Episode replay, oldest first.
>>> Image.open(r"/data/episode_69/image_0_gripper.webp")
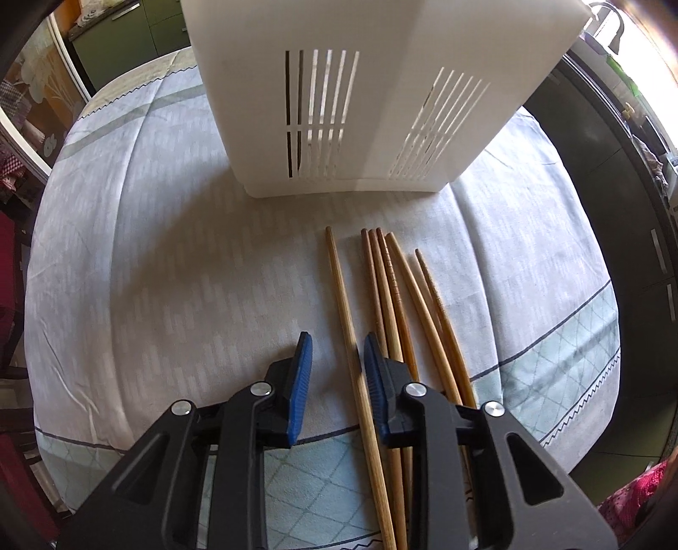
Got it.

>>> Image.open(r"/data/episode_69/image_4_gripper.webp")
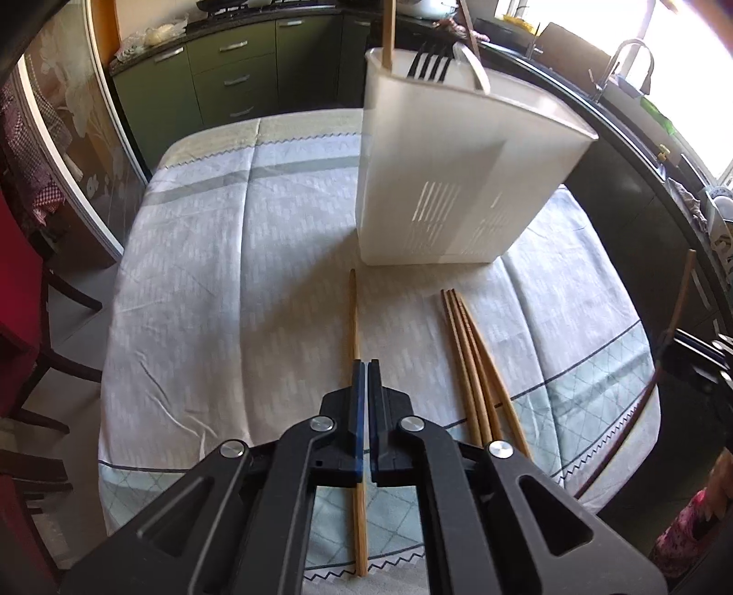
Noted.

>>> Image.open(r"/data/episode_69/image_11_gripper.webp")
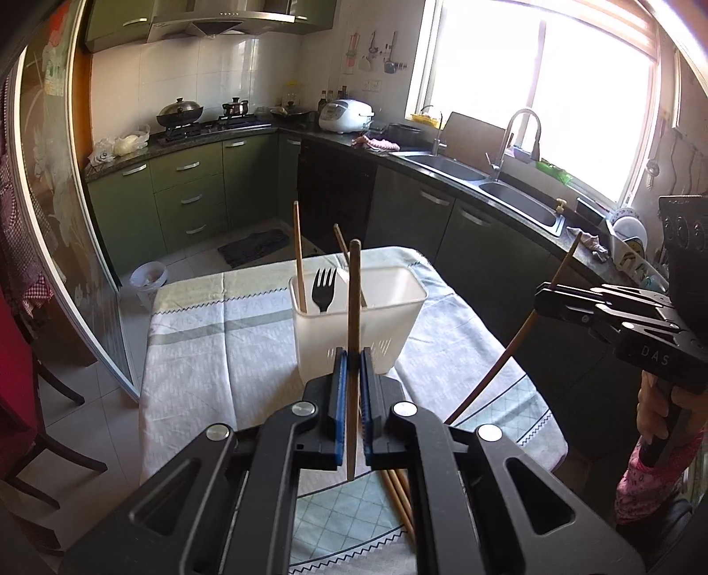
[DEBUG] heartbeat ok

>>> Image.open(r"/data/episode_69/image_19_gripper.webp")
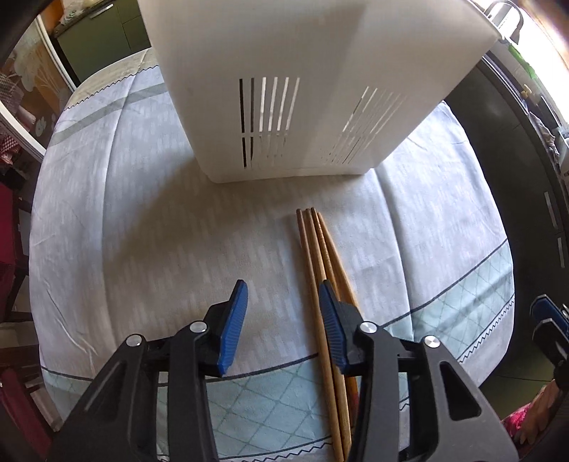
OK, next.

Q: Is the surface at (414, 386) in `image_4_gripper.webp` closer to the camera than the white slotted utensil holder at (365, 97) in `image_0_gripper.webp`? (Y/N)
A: N
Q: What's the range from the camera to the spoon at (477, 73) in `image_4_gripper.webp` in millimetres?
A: About 114 mm
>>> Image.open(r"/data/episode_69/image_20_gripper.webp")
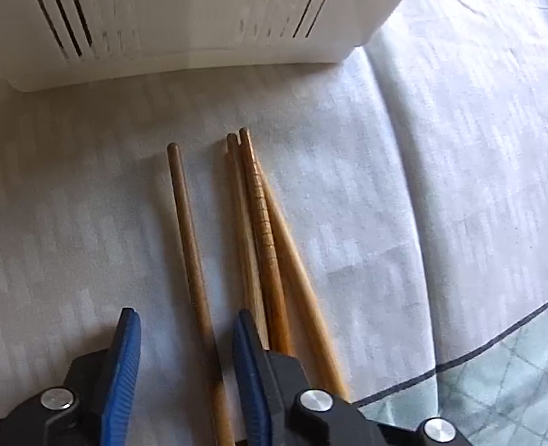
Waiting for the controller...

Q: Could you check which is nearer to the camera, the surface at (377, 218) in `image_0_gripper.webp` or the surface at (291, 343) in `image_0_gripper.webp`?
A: The surface at (291, 343) in `image_0_gripper.webp`
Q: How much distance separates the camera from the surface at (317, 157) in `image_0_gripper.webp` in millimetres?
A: About 115 mm
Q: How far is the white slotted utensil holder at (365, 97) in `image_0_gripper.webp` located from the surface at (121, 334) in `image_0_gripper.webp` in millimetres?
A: About 175 mm
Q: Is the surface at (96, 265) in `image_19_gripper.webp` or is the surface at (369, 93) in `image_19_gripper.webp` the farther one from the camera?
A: The surface at (96, 265) in `image_19_gripper.webp`
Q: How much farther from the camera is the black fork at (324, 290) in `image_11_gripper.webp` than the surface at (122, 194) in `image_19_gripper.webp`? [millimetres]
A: 164 mm
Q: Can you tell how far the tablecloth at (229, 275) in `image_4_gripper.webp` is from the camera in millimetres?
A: About 216 mm
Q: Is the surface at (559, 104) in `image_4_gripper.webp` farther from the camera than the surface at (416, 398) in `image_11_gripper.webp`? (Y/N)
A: N
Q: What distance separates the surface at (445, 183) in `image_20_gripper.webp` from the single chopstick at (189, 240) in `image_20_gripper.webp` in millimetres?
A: About 101 mm
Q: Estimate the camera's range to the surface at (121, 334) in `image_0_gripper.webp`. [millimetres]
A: About 114 mm
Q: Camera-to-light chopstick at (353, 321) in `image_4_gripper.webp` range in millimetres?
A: About 209 mm
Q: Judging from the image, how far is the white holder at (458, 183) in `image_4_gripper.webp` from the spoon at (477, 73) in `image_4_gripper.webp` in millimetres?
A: About 73 mm
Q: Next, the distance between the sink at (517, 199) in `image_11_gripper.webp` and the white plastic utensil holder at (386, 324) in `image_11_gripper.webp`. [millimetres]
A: About 1152 mm
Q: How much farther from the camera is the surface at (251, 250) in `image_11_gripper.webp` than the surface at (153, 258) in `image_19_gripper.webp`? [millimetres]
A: 1615 mm
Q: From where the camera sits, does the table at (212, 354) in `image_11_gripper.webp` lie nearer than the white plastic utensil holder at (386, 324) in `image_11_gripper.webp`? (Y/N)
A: N
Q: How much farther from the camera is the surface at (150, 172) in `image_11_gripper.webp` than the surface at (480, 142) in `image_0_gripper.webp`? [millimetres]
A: 1000 mm
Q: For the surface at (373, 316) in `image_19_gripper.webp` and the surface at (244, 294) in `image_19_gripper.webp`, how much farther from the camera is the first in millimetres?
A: About 30 mm
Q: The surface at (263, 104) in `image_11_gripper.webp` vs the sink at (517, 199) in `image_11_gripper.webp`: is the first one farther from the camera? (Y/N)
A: Y
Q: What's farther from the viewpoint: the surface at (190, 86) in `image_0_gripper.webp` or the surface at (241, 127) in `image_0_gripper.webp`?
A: The surface at (190, 86) in `image_0_gripper.webp`
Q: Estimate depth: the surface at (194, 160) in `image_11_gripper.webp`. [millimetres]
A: About 1268 mm
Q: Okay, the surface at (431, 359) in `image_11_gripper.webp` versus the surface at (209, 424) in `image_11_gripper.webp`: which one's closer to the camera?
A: The surface at (209, 424) in `image_11_gripper.webp`
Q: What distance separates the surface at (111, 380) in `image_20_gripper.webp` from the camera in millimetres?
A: About 81 mm
